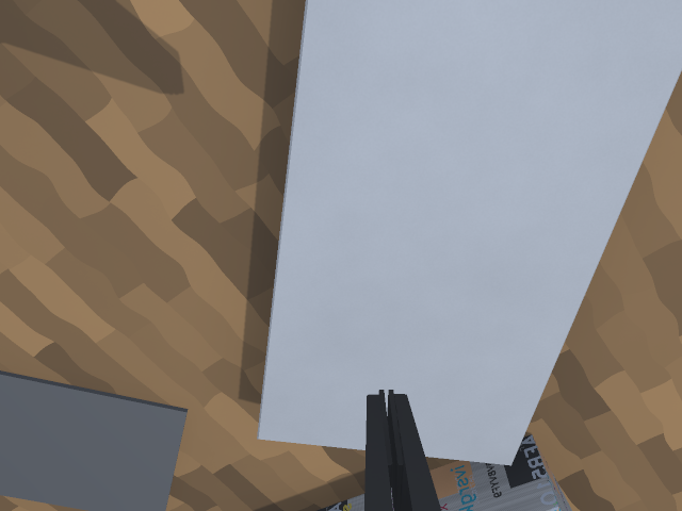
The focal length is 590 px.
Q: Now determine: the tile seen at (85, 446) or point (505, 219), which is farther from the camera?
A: The tile seen at (85, 446) is further away.
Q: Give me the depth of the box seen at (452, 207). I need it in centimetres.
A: It's about 22.2cm away.
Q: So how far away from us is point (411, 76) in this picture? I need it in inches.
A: Maybe 7.8in.
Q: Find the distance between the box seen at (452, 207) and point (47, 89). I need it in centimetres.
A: It's about 15.9cm.
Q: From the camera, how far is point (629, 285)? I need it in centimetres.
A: It's 26.8cm away.
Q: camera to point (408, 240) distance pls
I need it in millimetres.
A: Roughly 229mm from the viewpoint.
